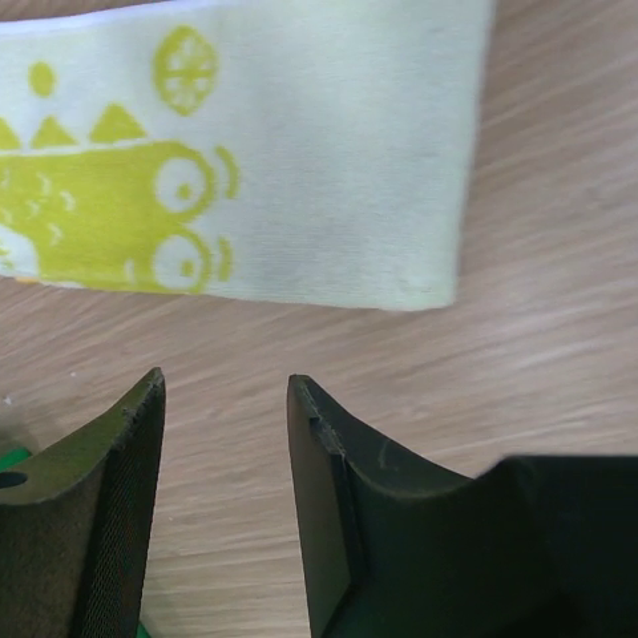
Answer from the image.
gripper approach offset of the yellow-print towel seen at (245, 149): 113 millimetres.
TCP lateral offset to the yellow-print towel seen at (245, 149): Right: 6 millimetres.
